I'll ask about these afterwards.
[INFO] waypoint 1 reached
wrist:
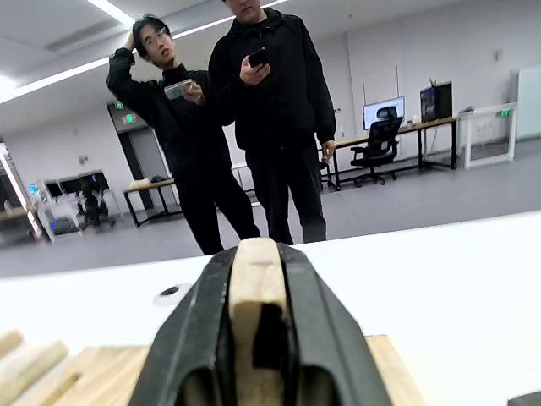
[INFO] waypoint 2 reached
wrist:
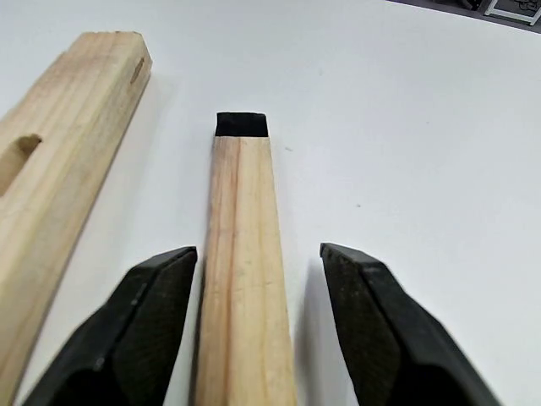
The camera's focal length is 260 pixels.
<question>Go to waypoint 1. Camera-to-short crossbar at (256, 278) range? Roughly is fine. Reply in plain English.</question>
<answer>Roughly 7 centimetres.</answer>
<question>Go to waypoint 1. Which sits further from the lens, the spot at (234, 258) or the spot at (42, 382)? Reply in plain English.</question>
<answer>The more distant is the spot at (42, 382).</answer>
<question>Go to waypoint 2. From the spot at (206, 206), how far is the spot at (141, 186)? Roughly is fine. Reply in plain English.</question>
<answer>The distance is about 3 centimetres.</answer>
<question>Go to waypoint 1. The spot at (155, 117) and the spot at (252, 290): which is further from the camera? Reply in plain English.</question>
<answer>The spot at (155, 117), it's more distant.</answer>
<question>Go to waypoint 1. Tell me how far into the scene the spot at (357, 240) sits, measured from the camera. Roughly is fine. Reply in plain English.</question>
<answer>I'd estimate 38 centimetres.</answer>
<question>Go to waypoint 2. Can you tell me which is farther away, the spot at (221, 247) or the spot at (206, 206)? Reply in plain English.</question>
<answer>the spot at (206, 206)</answer>
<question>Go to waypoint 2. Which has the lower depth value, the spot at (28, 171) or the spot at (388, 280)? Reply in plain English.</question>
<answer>The spot at (388, 280), I think.</answer>
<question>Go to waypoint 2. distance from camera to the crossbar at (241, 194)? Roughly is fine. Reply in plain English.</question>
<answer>About 11 centimetres from the camera.</answer>
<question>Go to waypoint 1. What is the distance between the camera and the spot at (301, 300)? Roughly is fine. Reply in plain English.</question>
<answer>Close to 6 centimetres.</answer>
